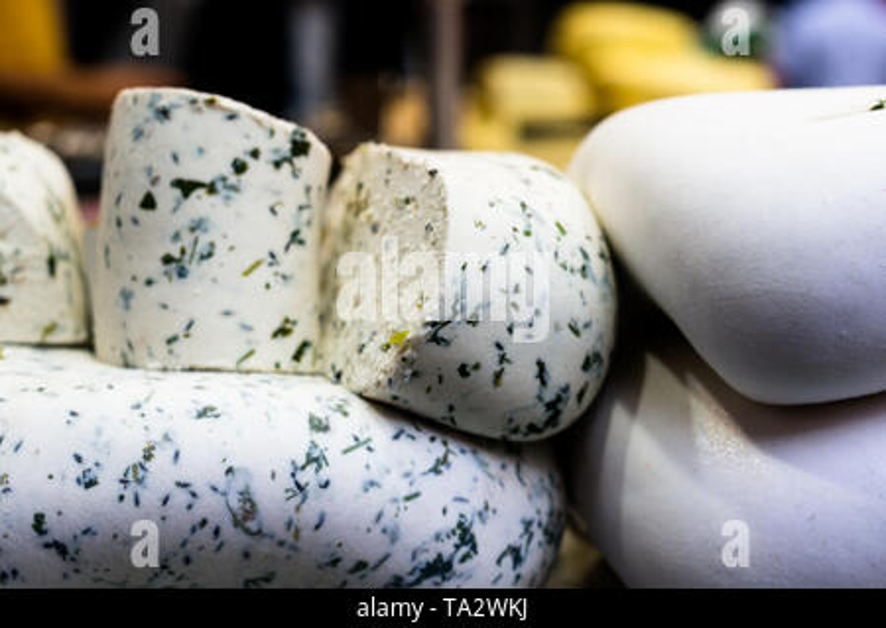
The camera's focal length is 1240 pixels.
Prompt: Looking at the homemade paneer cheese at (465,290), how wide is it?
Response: In reality, the homemade paneer cheese at (465,290) is 10.4 cm wide.

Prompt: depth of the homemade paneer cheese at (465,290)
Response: The homemade paneer cheese at (465,290) lies at roughly 44.0 cm from the camera.

